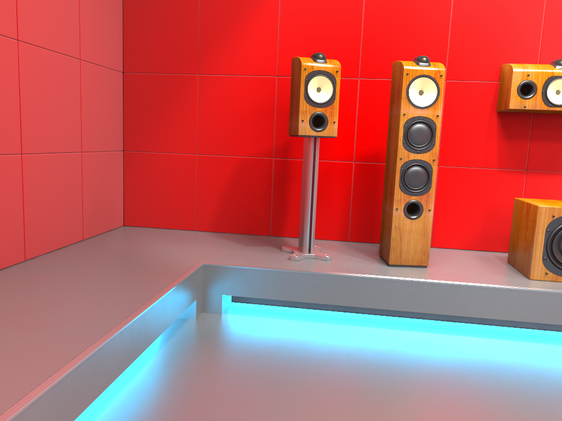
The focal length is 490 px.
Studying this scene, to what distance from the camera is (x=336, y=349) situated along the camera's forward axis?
2051 millimetres

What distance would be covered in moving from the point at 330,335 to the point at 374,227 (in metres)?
1.00

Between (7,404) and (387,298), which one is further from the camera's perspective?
(387,298)

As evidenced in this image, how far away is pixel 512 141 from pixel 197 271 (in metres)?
1.95

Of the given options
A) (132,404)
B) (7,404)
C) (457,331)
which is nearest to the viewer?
(7,404)

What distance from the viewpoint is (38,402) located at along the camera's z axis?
3.72 ft

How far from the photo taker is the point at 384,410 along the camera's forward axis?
5.23ft

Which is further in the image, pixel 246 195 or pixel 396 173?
pixel 246 195

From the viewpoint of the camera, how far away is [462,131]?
287 centimetres

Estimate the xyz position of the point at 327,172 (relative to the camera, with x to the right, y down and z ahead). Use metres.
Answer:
(0.29, -0.24, 3.02)

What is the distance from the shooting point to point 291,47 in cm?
295

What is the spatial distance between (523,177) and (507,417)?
169cm

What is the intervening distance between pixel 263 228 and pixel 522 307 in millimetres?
1559

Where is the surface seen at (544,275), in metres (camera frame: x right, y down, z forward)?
(1.26, 0.31, 2.32)

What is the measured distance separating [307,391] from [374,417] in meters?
0.26

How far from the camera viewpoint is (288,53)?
9.69 ft

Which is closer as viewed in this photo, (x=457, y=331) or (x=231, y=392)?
(x=231, y=392)

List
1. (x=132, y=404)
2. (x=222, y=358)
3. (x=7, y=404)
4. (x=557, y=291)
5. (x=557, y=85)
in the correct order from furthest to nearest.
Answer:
(x=557, y=85) > (x=557, y=291) > (x=222, y=358) > (x=132, y=404) > (x=7, y=404)

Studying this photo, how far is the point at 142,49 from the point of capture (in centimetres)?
308

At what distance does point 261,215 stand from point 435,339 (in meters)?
1.35

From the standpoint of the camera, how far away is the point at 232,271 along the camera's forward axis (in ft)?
7.75

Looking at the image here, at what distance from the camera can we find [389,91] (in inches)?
114

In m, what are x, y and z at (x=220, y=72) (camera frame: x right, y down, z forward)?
(-0.37, -0.86, 3.03)
